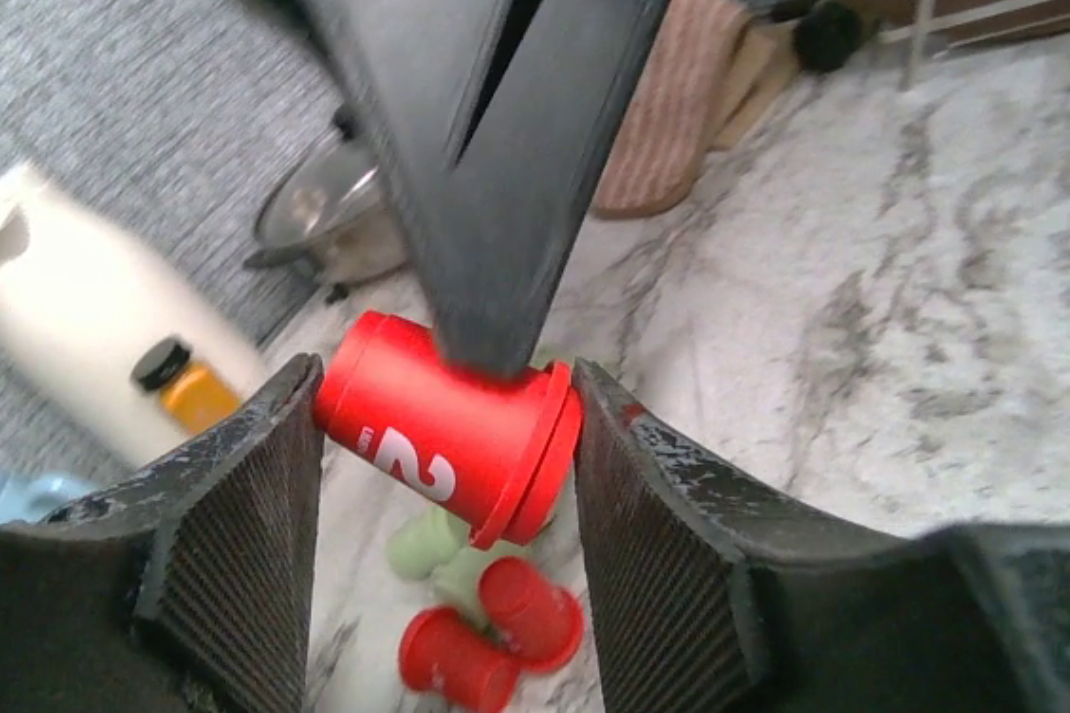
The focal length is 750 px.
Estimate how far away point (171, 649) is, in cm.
6.2
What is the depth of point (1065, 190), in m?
0.337
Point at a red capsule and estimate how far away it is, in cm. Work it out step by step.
Location: (435, 442)
Edges: (316, 398), (569, 467)
Size in the image = √((569 − 316)² + (467 − 398)²) = 262 px
Real size ≈ 4.4 cm
Depth = focal length × real size / size in the image = 750 × 4.4 / 262 = 12.6 cm
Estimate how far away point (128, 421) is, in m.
0.537
